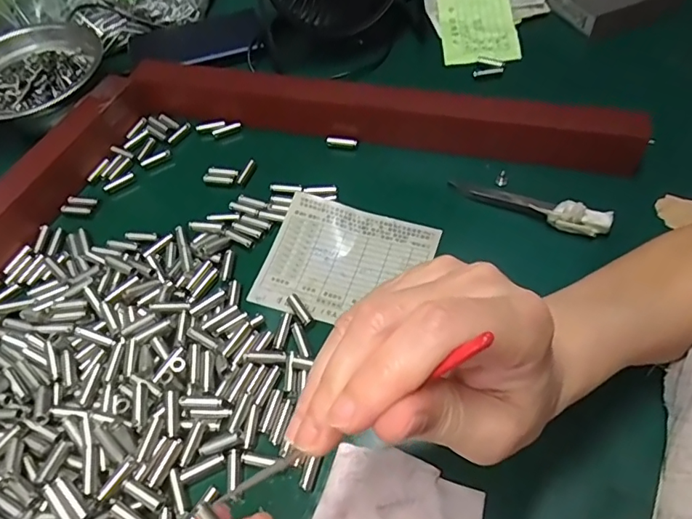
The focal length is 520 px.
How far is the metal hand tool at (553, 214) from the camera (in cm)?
34.6
